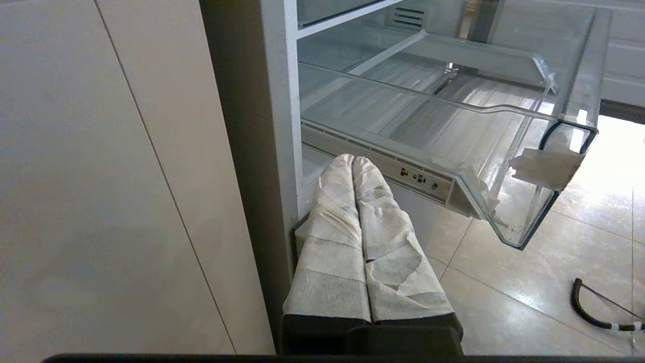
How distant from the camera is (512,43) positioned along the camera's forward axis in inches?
24.73

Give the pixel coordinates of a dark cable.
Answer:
(579,308)

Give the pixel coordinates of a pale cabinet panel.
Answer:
(101, 176)

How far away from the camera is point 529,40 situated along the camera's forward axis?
1.987 feet
